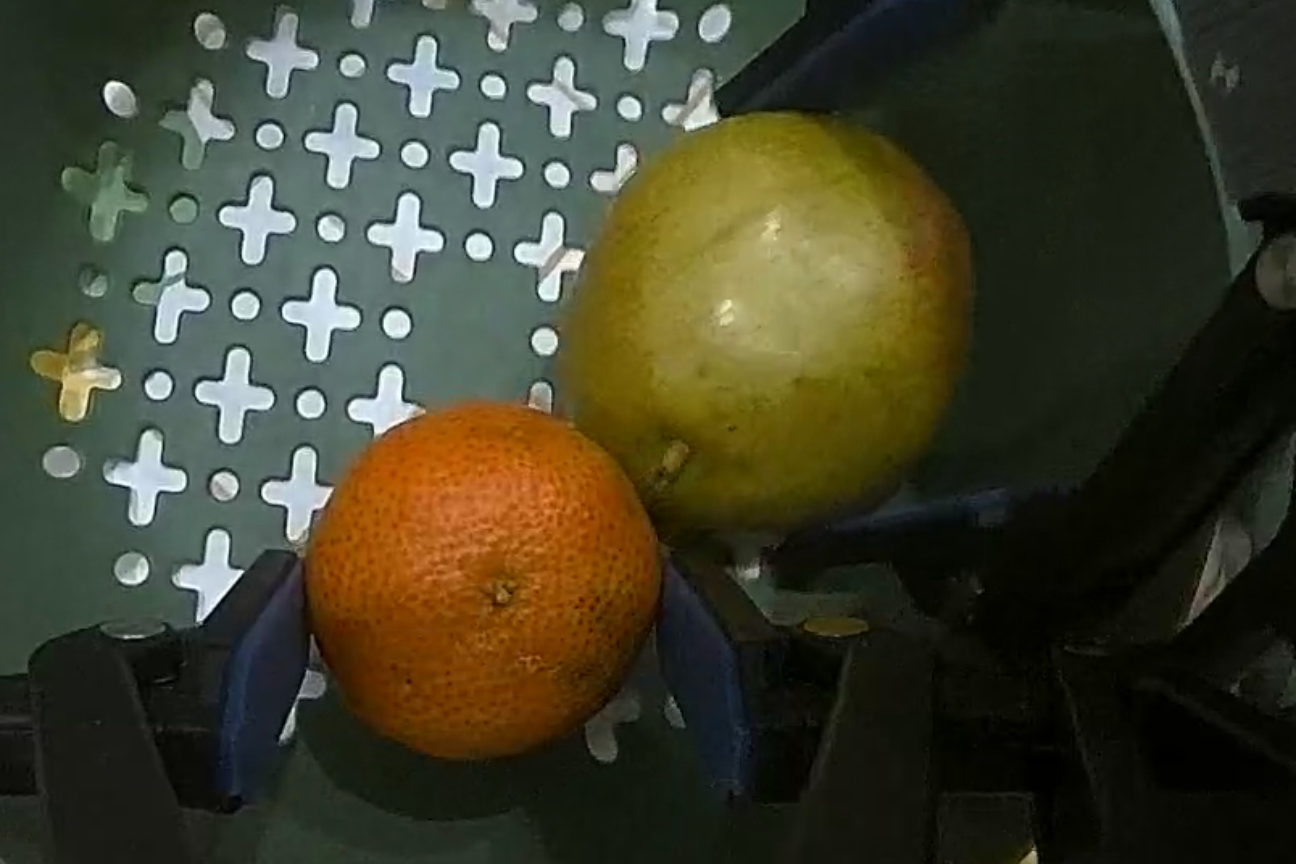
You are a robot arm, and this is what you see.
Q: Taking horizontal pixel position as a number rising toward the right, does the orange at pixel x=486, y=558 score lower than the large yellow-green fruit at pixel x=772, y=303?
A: Yes
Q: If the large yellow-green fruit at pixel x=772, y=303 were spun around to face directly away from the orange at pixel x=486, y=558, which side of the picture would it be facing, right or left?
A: Right
